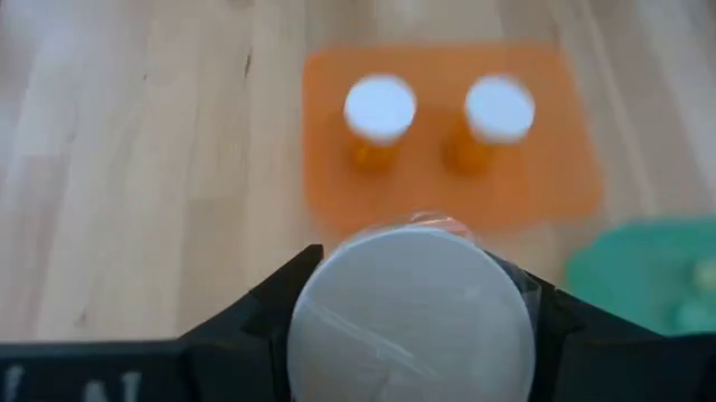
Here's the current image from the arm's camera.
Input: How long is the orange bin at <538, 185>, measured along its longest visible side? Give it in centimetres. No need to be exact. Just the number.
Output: 24
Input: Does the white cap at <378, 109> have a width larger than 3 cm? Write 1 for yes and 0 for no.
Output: 1
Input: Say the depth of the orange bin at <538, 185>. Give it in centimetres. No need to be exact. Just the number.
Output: 29
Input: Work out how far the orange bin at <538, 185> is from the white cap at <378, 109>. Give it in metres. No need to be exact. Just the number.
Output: 0.15
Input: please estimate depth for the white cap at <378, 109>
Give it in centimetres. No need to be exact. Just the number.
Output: 23
